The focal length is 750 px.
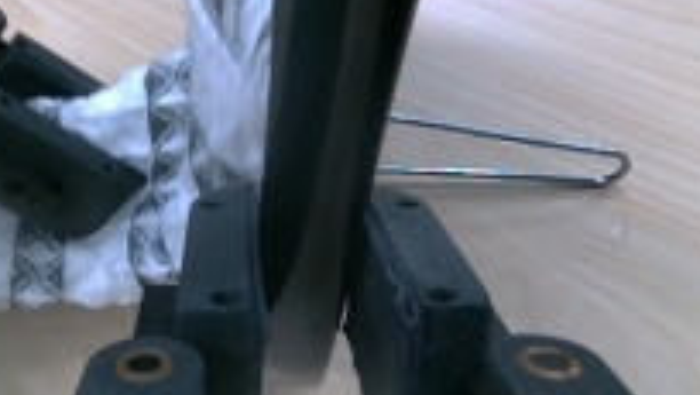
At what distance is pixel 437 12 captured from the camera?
26.7 cm

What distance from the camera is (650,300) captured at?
0.193 m

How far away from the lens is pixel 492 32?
0.258 meters

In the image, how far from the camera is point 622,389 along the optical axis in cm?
7.0

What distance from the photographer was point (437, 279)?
8.1 centimetres

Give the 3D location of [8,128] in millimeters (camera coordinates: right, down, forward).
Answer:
(-72, -14, 148)

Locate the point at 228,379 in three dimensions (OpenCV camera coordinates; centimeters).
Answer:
(-1.3, 1.9, 7.5)

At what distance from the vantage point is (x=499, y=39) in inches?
10.08

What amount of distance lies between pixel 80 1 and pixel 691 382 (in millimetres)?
243

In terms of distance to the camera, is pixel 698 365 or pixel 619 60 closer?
pixel 698 365

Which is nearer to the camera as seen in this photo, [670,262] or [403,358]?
[403,358]

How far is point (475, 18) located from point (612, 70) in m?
0.048

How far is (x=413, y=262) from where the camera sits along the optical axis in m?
0.084

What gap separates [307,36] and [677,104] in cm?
18.9

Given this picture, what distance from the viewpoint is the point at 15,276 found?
16.6 centimetres

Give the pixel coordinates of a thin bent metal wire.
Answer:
(509, 156)

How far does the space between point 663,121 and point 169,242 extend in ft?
0.486
